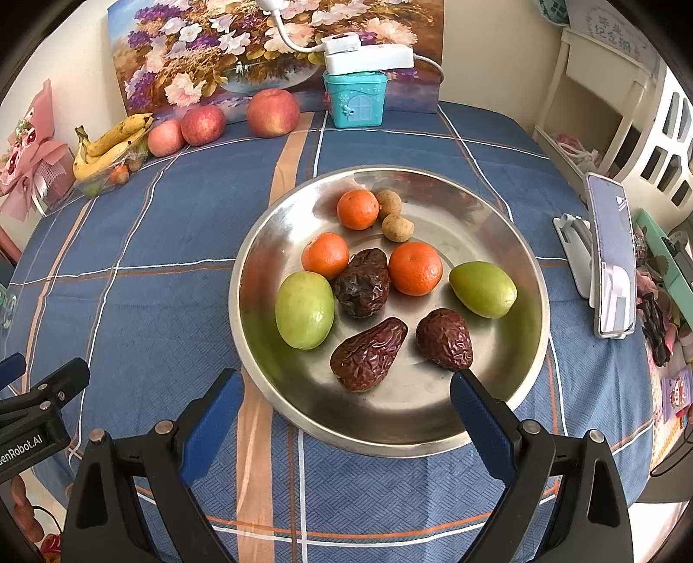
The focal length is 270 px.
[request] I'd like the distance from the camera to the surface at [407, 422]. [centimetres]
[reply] Roughly 14.8 centimetres from the viewpoint.
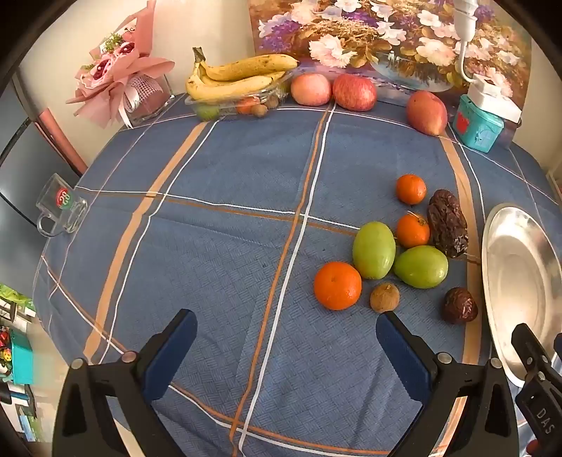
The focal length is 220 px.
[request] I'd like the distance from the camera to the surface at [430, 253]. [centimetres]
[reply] Roughly 15.6 centimetres from the viewpoint.
